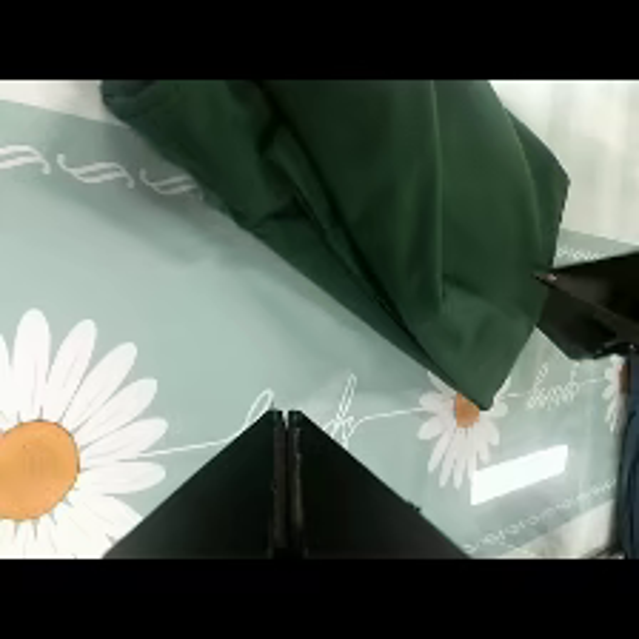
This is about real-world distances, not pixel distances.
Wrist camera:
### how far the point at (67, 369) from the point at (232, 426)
8.9 centimetres.

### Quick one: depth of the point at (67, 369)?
25.9 centimetres.

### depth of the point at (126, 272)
27.4 centimetres.

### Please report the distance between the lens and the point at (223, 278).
30.9 centimetres.

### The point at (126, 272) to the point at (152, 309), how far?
1.9 centimetres.

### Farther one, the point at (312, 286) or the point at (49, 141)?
The point at (312, 286).

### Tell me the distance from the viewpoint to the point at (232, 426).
32.1 centimetres.

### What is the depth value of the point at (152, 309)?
28.4 centimetres.

